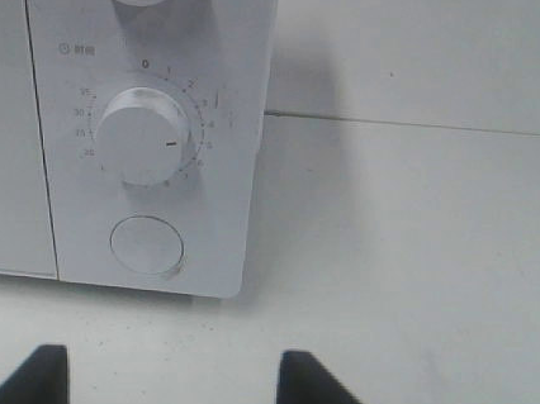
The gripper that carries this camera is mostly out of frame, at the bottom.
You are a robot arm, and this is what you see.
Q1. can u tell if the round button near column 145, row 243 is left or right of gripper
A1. Left.

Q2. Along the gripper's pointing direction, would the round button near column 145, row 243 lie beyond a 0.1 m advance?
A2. Yes.

